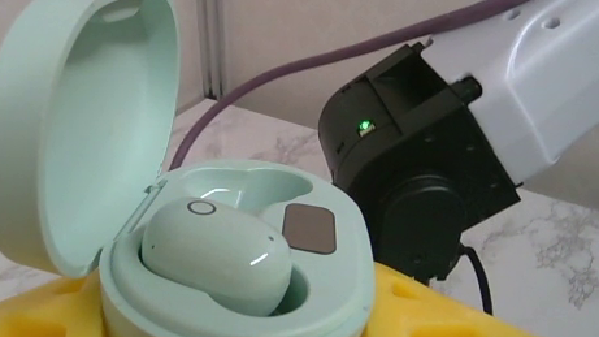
Turning the camera which way, left or right, would succeed in moving the charging case at pixel x=81, y=98 toward the centre of the frame?
[1] right
[2] left

[2]

Should someone behind the camera, looking the same way, grab the seated earbud at pixel x=204, y=245 with their right or left hand to avoid reaching across their body?
[1] left
[2] right

[1]

